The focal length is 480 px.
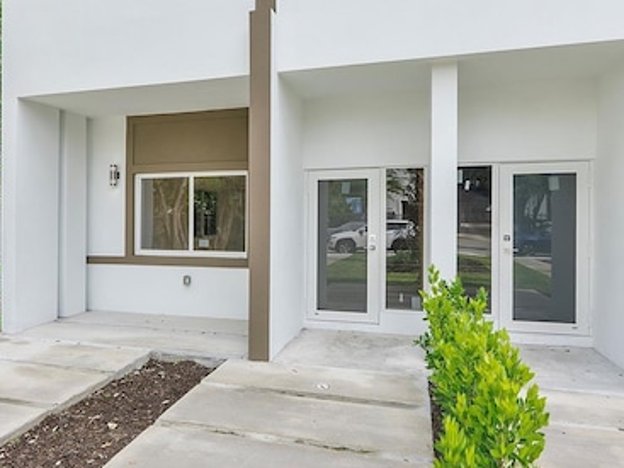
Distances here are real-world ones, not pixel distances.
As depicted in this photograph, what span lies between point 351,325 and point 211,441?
3263mm

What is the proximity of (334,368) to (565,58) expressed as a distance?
3917mm

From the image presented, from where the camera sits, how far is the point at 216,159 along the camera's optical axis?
22.9 feet

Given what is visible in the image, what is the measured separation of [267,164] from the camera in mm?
4966

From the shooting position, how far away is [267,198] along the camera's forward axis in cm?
497

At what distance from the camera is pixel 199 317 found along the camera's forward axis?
7061 millimetres

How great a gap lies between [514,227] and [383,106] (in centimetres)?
220

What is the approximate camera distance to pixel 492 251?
242 inches

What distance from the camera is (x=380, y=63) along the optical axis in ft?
16.3

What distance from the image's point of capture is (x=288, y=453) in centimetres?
332

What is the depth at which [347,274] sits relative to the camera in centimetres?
649

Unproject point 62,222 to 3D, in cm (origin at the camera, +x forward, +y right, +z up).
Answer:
(676, -372, 18)

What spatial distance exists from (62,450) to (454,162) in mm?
4287

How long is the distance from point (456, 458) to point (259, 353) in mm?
3329

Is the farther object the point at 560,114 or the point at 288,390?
the point at 560,114

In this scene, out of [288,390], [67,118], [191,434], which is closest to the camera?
[191,434]

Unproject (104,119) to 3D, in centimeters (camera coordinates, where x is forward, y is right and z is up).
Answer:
(729, -334, 183)

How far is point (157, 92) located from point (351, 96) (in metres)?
2.51

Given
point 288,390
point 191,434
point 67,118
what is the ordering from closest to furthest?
point 191,434
point 288,390
point 67,118

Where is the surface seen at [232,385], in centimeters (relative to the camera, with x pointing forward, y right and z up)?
(447, -76, -140)

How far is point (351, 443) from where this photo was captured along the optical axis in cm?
348

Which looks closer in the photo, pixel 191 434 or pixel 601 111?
pixel 191 434
